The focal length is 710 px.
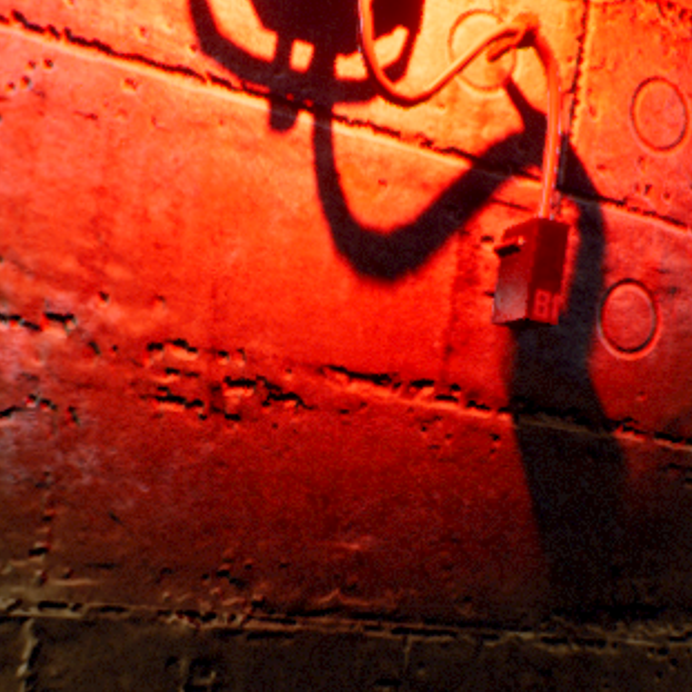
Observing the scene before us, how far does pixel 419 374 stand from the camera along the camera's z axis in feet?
3.36

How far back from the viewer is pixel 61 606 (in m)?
0.80

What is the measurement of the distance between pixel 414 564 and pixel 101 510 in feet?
1.46

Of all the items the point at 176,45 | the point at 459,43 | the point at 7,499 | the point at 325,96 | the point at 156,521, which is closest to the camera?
the point at 7,499

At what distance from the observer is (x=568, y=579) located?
1102 millimetres

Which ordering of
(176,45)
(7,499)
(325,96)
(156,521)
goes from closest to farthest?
(7,499)
(156,521)
(176,45)
(325,96)

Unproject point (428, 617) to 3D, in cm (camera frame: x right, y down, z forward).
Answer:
(12, 39, 100)

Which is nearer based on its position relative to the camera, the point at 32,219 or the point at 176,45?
the point at 32,219

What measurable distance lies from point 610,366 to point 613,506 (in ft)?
0.72

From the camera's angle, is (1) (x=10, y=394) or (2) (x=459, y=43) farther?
(2) (x=459, y=43)

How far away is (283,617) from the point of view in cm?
91

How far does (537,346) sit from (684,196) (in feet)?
1.22

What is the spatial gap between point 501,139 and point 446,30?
0.17 meters

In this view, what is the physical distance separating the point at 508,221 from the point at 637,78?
0.34 m

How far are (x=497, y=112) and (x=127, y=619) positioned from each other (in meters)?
0.87

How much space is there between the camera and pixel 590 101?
1182mm

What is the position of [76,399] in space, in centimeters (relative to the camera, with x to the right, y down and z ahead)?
(-33, 7, 83)

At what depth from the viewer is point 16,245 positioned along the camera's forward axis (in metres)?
0.82

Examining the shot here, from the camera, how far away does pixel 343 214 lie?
1.00 meters

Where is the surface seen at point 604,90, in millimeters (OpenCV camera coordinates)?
(386, -381, 1195)

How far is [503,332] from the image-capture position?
3.57 feet

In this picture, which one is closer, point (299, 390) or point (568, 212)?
point (299, 390)

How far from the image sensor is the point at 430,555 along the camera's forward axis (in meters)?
1.01
